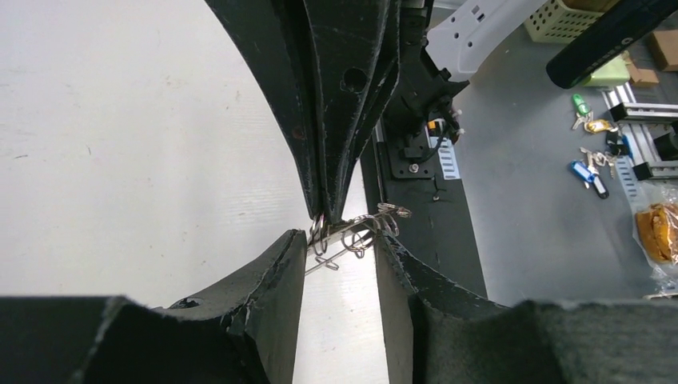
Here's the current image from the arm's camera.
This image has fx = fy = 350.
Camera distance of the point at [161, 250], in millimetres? 404 millimetres, roughly.
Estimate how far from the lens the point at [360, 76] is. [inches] The depth is 4.3 inches.
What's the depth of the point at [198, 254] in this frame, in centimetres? That's 41.3 centimetres.
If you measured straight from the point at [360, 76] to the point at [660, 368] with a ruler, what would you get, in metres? I'd say 0.097 metres.
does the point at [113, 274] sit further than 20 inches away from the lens No
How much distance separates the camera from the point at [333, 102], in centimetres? Estimated at 11.8 centimetres.
